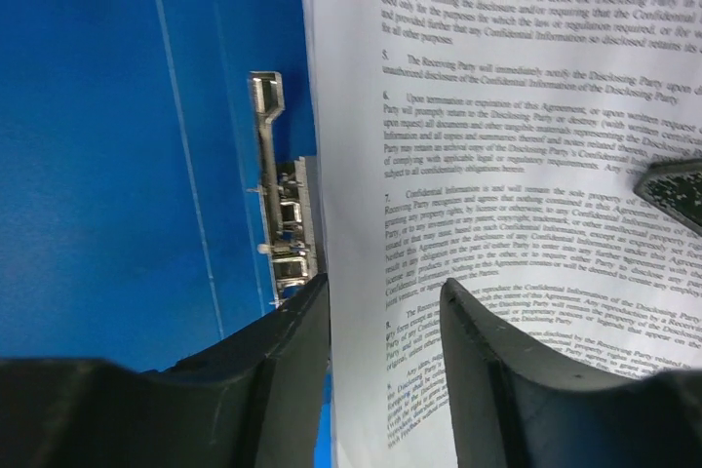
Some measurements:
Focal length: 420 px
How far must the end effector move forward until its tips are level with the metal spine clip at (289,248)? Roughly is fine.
~2 centimetres
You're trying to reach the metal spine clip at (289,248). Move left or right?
Left
